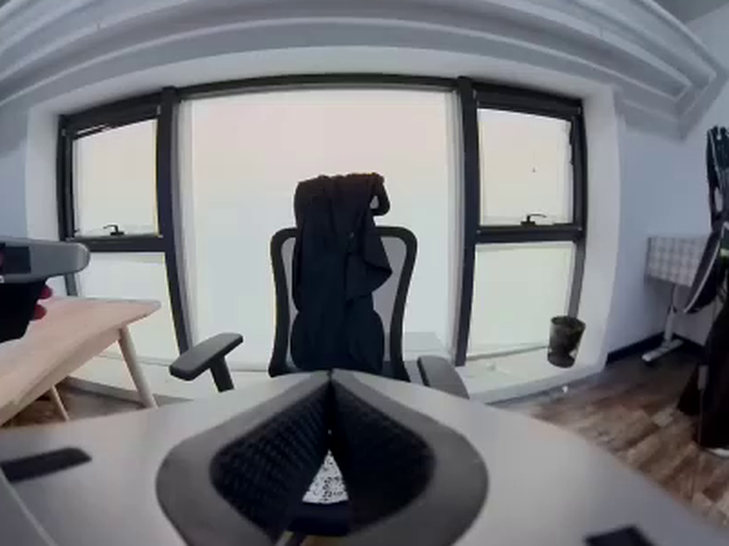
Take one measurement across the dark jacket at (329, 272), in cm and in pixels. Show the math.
True span ≈ 32.9 cm
Edges: (292, 271), (390, 274)
Span in the image = √((390 − 292)² + (274 − 271)²) = 98 px
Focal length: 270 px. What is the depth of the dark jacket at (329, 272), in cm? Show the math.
Distance from the camera = focal length × true span ÷ span in the image = 270 × 32.9 ÷ 98 = 90.6 cm
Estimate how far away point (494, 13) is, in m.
1.003
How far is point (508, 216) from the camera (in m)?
1.425
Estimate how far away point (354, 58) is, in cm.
119.3
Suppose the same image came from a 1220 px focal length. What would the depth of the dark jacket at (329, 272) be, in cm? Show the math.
Distance from the camera = focal length × true span ÷ span in the image = 1220 × 32.9 ÷ 98 = 409.6 cm
